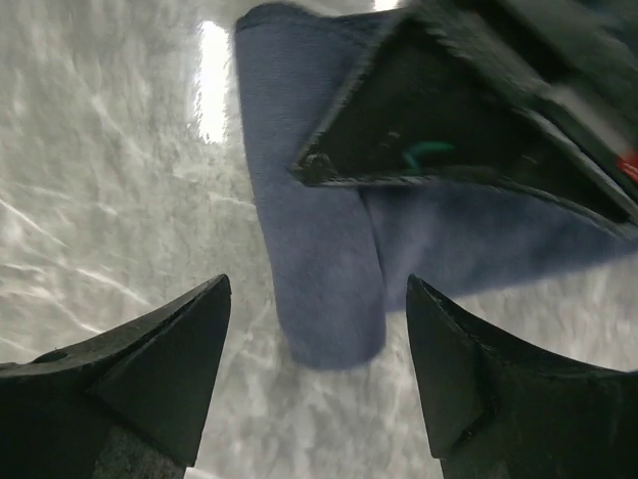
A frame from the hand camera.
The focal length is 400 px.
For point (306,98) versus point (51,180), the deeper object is point (51,180).
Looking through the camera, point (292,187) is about 180mm away.
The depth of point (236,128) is 204mm.
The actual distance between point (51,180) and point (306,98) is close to 141mm.
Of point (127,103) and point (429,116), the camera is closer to point (429,116).
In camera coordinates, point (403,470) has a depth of 233mm.
